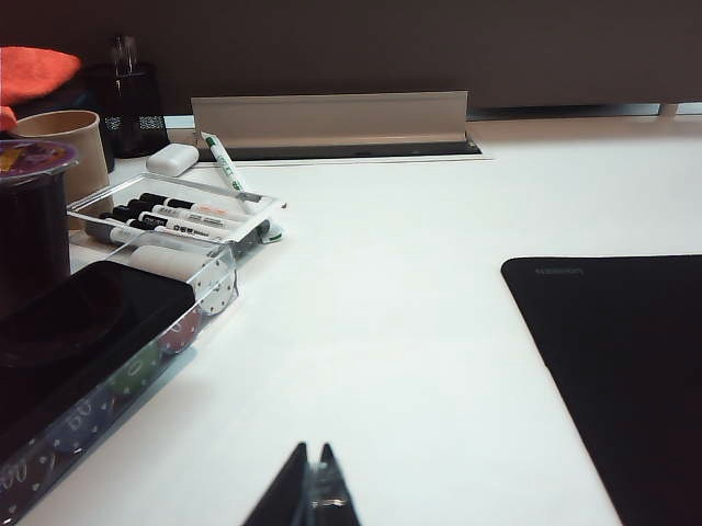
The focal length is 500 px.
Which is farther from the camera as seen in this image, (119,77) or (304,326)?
(119,77)

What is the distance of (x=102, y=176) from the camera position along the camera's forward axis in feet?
1.55

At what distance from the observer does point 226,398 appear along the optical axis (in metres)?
0.29

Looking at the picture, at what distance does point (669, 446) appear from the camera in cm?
25.5

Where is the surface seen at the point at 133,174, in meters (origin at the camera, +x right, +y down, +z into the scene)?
(-0.264, -0.104, 0.583)

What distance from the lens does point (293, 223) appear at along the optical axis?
18.66 inches

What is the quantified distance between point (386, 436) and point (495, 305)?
142 mm

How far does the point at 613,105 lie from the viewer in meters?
0.75

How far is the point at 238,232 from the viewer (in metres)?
0.39

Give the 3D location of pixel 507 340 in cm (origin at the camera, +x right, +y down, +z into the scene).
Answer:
(9.7, 5.0, 32.9)

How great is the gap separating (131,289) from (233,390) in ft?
0.28

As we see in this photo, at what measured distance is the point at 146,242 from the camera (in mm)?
373

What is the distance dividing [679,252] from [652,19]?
0.41 m

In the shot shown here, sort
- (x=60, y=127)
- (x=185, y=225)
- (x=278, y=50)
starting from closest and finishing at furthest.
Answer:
1. (x=185, y=225)
2. (x=60, y=127)
3. (x=278, y=50)

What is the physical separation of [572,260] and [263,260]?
0.25 m

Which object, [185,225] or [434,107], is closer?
[185,225]

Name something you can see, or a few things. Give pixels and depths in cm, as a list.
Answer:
- chips (77, 416): 24.3 cm
- markers (176, 214): 45.3 cm

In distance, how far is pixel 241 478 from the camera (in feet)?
0.81
